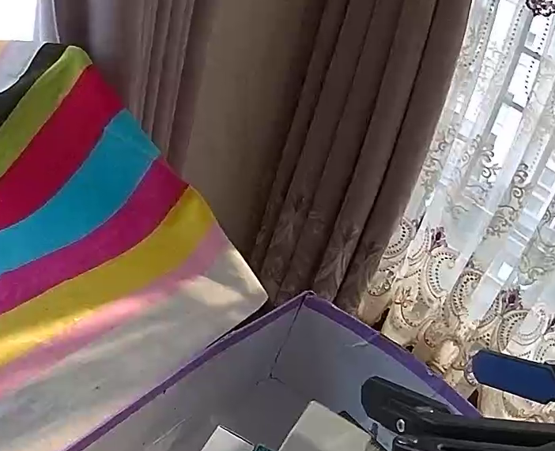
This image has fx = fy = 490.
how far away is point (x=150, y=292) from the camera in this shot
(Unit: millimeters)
In camera coordinates, point (x=150, y=292) has a depth of 392 mm.
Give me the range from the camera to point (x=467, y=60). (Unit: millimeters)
Point (x=467, y=60) lies at roughly 960 mm from the camera.
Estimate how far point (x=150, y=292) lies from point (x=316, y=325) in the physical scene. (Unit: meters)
The direct distance between point (x=316, y=325) and point (x=150, y=292) works out to 0.158 m.
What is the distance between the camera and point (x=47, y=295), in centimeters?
In camera coordinates, point (x=47, y=295) has a depth of 35.2 cm.
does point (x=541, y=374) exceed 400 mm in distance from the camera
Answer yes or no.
No
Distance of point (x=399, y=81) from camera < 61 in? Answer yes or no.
Yes
